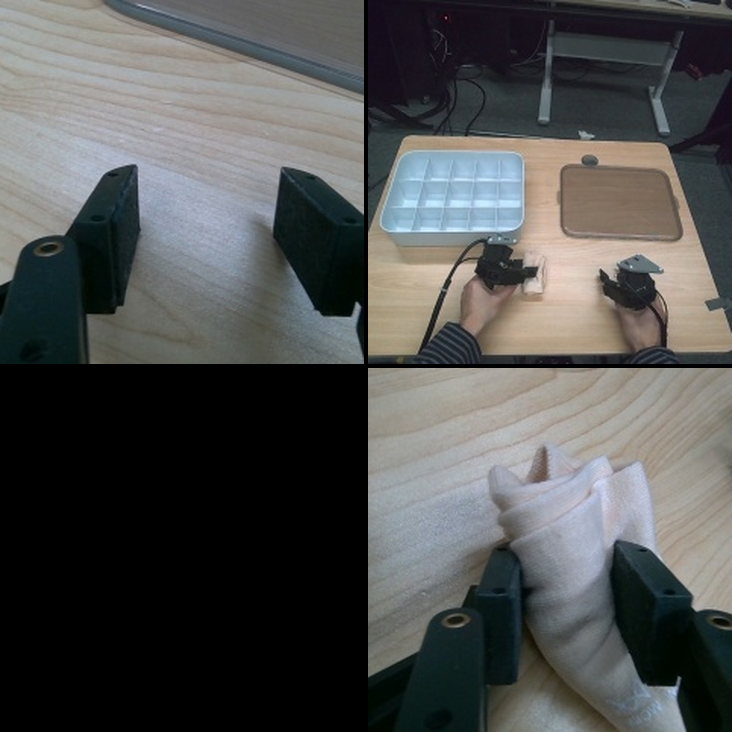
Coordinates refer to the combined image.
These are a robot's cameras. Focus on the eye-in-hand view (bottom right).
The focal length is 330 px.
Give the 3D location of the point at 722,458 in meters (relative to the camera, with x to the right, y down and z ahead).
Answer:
(0.106, -0.057, 0.206)

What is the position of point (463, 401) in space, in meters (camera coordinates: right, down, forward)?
(-0.037, -0.063, 0.139)

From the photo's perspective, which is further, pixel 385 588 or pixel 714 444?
pixel 714 444

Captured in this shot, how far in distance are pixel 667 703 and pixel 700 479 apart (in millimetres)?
135

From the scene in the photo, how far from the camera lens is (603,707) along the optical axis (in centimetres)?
8.8

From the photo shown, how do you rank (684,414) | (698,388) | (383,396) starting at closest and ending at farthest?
(383,396) < (684,414) < (698,388)

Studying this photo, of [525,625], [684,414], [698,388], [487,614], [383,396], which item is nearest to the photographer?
[487,614]

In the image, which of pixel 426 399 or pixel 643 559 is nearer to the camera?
pixel 643 559

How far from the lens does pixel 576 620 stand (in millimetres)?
88

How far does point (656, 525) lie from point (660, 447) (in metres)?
0.054

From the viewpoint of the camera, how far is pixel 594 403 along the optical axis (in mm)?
176

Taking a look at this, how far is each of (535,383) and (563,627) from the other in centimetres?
12.9

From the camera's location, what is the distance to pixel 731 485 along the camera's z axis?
19.8 cm

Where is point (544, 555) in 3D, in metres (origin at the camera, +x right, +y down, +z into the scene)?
(-0.001, 0.001, 0.085)

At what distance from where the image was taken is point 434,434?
12.6 centimetres

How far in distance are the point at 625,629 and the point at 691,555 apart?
8.5 centimetres

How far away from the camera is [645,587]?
2.99 inches

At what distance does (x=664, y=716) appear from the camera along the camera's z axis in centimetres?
9.2

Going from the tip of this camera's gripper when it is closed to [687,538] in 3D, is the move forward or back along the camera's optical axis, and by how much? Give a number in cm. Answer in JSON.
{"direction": "forward", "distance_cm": 4.7}

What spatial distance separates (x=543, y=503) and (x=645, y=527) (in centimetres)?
3.7

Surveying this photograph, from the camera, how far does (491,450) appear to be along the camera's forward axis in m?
0.134

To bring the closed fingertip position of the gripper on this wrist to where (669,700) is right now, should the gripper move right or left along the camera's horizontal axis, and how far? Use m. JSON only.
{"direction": "right", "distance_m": 0.029}

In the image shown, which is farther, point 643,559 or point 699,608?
point 699,608

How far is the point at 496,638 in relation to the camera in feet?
0.239

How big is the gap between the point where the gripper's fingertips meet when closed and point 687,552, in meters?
0.074

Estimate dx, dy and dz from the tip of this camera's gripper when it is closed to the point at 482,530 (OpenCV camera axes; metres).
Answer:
(-0.029, -0.014, 0.003)

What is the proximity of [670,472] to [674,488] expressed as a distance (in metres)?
0.011
